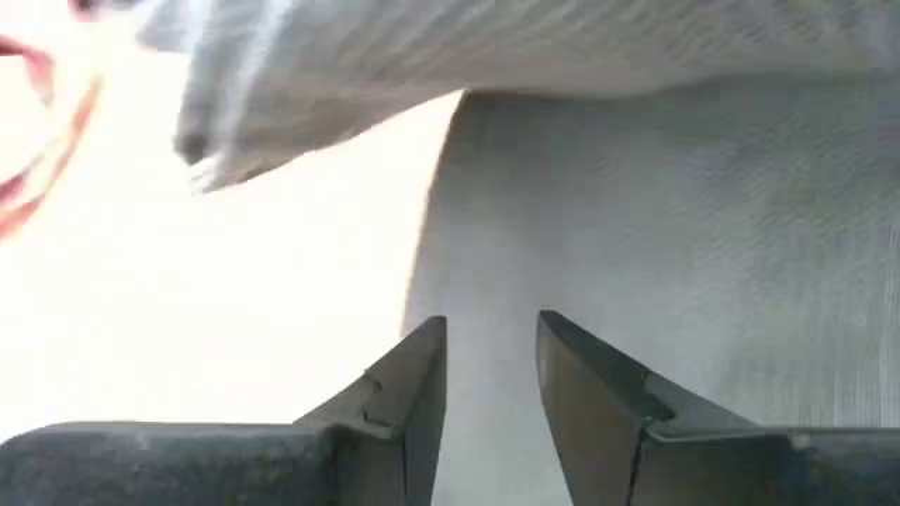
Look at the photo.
By how much, and which way, is the grey weave near (675, 224) off to the side of the gripper?
1) right 3 inches
2) left 3 inches
1
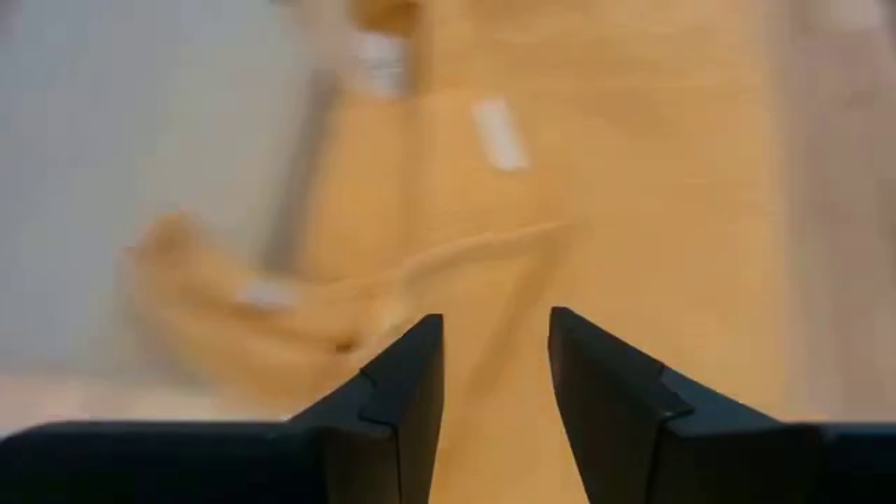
By how much, and which way, is the towel near (588, 184) off to the side of the gripper?
1) right 3 inches
2) left 3 inches
1
